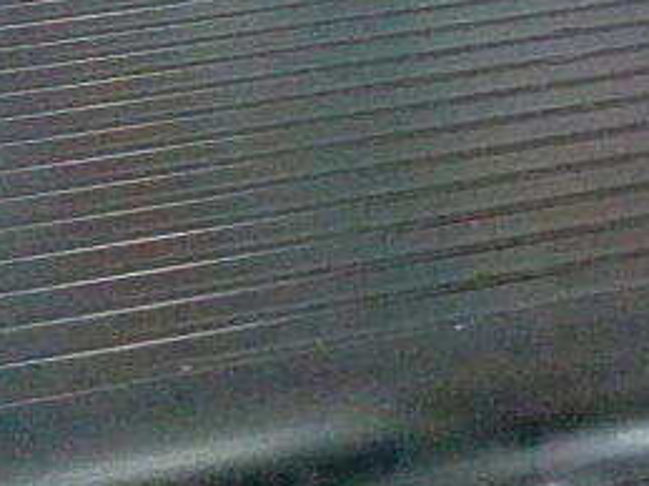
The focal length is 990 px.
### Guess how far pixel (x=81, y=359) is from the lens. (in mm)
112 millimeters

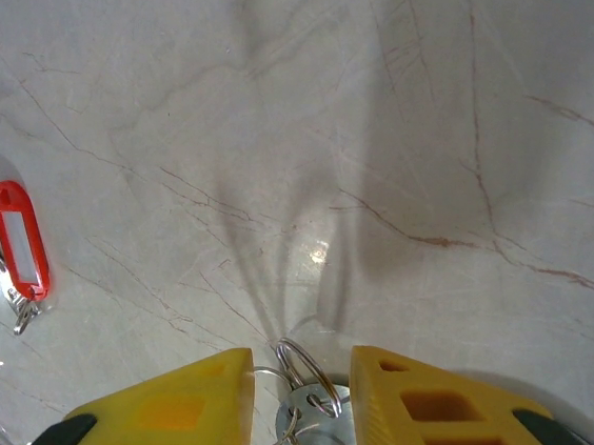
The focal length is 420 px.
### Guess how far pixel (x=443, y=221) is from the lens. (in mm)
83 millimeters

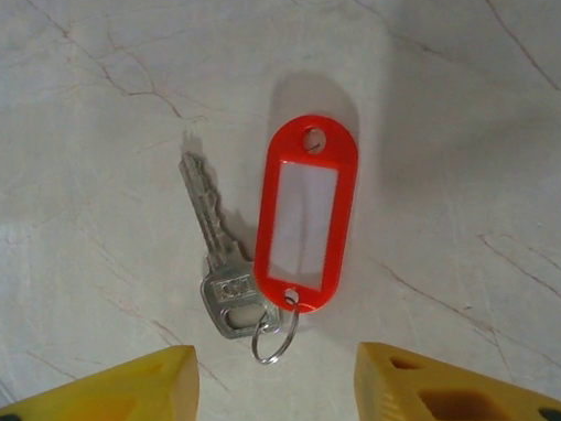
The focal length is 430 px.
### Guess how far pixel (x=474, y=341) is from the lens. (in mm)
95 millimeters

